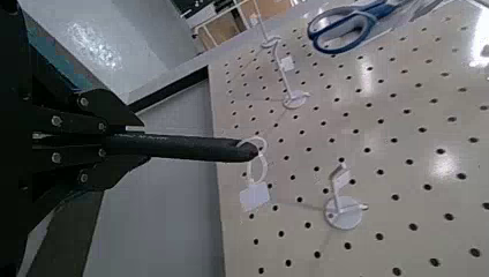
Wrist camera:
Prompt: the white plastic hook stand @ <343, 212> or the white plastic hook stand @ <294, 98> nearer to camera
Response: Between the white plastic hook stand @ <294, 98> and the white plastic hook stand @ <343, 212>, the nearer to the camera turns out to be the white plastic hook stand @ <343, 212>.

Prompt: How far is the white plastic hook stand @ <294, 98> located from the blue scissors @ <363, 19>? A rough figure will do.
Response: The straight-line distance between the white plastic hook stand @ <294, 98> and the blue scissors @ <363, 19> is 130 mm.

